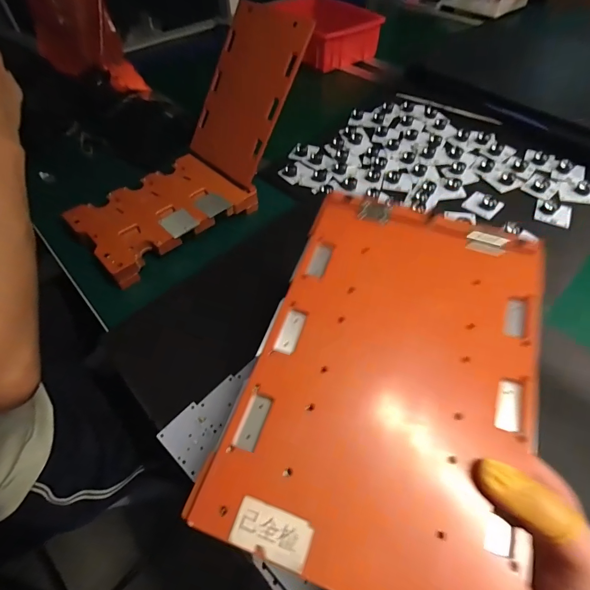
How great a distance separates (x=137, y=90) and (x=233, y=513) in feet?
3.04

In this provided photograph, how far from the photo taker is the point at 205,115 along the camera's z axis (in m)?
0.58

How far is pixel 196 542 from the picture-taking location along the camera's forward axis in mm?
904

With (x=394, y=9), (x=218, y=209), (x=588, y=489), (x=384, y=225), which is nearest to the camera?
(x=384, y=225)

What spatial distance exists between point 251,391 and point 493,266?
0.618ft

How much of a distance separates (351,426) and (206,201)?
446 mm

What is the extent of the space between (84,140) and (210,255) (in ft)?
1.29

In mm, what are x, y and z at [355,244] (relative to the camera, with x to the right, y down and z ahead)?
(45, -37, 265)

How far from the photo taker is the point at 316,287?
248mm

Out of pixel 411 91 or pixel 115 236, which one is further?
pixel 411 91

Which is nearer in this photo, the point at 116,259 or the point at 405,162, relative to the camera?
the point at 116,259

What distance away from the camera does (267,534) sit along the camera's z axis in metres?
0.18

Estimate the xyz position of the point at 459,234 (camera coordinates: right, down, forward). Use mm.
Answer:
(124, -46, 270)

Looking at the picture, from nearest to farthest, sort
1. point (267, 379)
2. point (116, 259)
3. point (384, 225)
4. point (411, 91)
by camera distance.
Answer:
point (267, 379) → point (384, 225) → point (116, 259) → point (411, 91)

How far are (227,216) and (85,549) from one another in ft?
2.60

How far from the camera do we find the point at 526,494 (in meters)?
0.17

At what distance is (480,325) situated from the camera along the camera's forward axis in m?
0.23

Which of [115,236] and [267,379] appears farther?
[115,236]

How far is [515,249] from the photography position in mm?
261

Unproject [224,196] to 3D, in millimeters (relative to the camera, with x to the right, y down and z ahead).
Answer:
(-110, -153, 556)

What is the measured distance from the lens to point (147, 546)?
33.41 inches

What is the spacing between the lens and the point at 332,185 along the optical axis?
58.6 centimetres

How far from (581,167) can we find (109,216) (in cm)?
74.2
